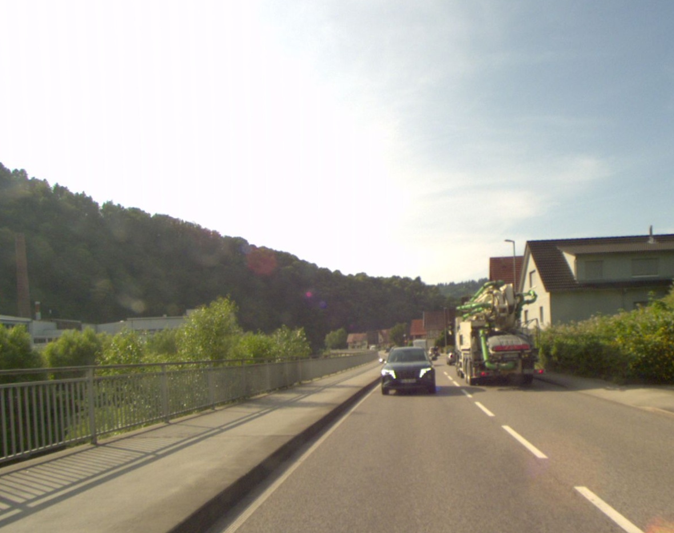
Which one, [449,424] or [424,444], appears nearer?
[424,444]

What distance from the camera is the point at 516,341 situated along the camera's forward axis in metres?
16.6

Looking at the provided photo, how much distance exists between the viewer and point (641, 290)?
112 feet

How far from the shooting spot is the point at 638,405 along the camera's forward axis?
12027mm

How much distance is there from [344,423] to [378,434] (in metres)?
1.80

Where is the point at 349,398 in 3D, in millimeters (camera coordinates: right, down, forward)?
(430, 4052, 15609)

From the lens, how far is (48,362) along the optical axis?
159 ft

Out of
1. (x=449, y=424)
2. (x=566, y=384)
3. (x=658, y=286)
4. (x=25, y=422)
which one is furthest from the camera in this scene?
(x=658, y=286)

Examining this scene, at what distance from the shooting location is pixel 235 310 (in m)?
16.0

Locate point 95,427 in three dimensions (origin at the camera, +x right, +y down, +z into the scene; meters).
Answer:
(-3.69, 2.52, 8.21)

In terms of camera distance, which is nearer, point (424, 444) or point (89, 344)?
point (424, 444)

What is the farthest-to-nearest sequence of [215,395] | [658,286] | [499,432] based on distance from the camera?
[658,286] → [215,395] → [499,432]

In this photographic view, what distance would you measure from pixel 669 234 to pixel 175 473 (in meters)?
42.6

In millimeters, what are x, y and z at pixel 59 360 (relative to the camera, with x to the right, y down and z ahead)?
(-27873, 9826, 55504)

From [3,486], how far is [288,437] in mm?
4044

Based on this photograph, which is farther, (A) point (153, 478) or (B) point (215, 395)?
(B) point (215, 395)

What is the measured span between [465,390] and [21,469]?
15065mm

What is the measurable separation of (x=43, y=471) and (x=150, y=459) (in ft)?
4.23

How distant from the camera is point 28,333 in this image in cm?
4873

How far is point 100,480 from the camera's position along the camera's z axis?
6.33m

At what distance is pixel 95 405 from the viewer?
8262mm

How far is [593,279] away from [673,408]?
25.9 m

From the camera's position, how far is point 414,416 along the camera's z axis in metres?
12.3
